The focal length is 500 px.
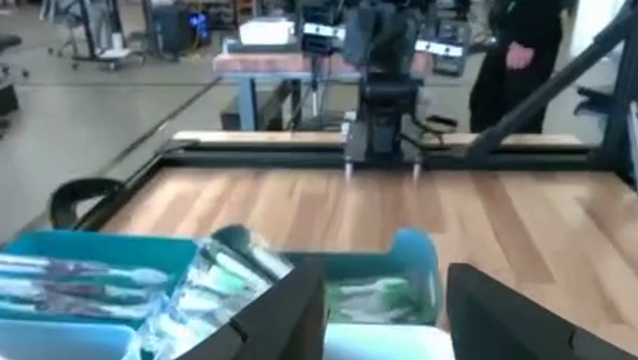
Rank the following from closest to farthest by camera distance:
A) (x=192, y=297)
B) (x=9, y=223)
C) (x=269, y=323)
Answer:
(x=269, y=323)
(x=192, y=297)
(x=9, y=223)

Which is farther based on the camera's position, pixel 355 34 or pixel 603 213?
pixel 603 213

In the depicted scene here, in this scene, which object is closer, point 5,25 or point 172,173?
point 172,173

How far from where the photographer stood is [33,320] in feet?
1.27

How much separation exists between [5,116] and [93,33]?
1.39 meters

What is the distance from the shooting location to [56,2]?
16.972 feet

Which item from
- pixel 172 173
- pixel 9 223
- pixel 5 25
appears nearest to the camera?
pixel 172 173

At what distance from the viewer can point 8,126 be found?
168.94 inches

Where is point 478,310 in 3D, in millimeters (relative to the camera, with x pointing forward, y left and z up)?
(85, -28, -23)

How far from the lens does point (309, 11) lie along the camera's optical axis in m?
0.55

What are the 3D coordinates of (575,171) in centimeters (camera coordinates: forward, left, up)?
(79.0, -41.8, 1.4)

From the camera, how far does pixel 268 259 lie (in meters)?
0.46

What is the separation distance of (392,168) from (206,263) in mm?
483

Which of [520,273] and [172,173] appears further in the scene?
[172,173]

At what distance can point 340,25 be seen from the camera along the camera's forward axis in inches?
21.84

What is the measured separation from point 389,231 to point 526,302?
1.810 feet

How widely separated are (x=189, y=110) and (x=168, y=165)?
148.95 inches

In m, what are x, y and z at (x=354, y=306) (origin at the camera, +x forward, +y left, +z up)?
(0.422, -0.031, -0.109)

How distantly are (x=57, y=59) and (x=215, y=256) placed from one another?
577.5 cm

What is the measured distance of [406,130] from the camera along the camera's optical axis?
2.741 ft

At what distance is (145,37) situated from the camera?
5.55 meters

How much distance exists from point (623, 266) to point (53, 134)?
14.291ft

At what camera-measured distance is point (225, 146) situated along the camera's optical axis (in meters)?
0.90
